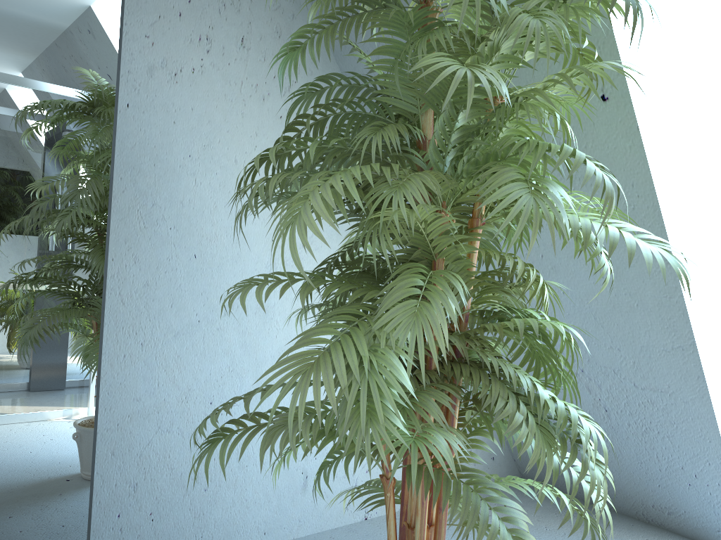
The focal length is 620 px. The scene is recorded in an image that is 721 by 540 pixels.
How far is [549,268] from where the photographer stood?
7.70 ft

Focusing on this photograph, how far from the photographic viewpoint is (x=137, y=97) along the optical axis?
6.55ft

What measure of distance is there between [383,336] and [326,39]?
2.66 feet

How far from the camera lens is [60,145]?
73.7 inches

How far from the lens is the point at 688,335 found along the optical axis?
2091 millimetres

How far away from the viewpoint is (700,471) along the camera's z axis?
2423 millimetres

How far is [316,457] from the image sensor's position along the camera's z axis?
249 cm

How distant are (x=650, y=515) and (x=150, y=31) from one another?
2829mm

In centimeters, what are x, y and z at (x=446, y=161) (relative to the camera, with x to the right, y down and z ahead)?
(18, -23, 130)

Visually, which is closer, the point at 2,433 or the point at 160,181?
the point at 2,433

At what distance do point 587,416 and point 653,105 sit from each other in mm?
1085

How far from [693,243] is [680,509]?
1267 mm

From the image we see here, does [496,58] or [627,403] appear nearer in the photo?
[496,58]

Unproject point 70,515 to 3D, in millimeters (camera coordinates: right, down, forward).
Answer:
(-895, 760, 1929)

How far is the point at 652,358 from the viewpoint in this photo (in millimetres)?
2257

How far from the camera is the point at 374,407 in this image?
3.26ft

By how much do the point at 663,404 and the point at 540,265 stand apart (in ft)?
2.29

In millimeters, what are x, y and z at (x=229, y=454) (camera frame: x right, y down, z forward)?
(-254, 359, 1213)

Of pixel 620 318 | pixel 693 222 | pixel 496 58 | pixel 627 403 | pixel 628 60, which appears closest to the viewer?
pixel 496 58

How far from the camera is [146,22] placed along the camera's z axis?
6.58ft

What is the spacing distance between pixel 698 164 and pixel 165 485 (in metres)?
2.07

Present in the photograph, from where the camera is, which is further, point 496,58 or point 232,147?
point 232,147

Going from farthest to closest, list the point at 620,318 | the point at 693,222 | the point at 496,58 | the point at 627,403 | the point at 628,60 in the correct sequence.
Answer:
the point at 627,403 > the point at 620,318 > the point at 693,222 > the point at 628,60 > the point at 496,58
